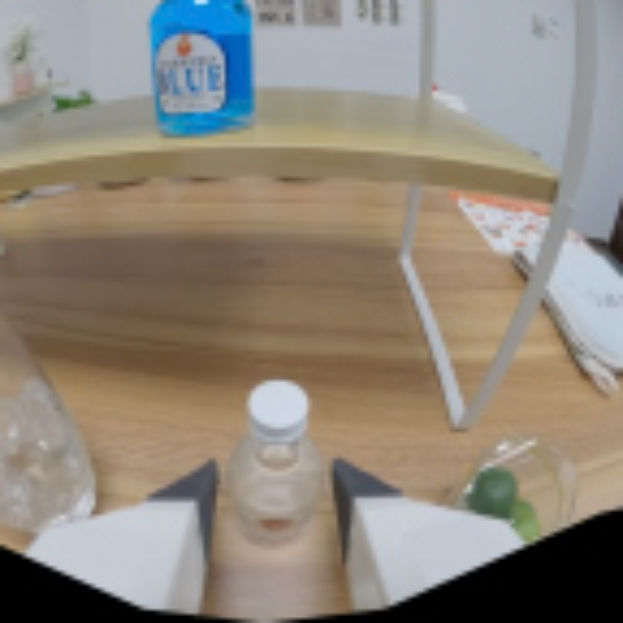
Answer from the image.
State how much farther from the camera the surface at (x=214, y=335) is than the surface at (x=75, y=508). I need it in mm. No need to be exact. Digits only.
141

State how much farther from the camera the surface at (x=430, y=460) is than the surface at (x=209, y=54). I need it in mm. No need to be exact. Digits only.
97

State how much farther from the camera the surface at (x=149, y=114) is than the surface at (x=508, y=512). I need it in mm. No need to be exact. Digits only.
47

How far is the surface at (x=430, y=460) to the surface at (x=75, y=508)? I need it in mm. No need to be exact. Digits only.
187

Straight-line distance, the surface at (x=209, y=54) to the surface at (x=149, y=114)? I need it in mm. No need to be exact. Digits only.
96

How far do you reckon the surface at (x=491, y=201) is from the surface at (x=508, y=512)? I need it in mm. No need to be exact. Digits only.
514

Can you tell how far the surface at (x=491, y=201) is from the camera? I need it in mm. No need to be exact. Digits only.
530

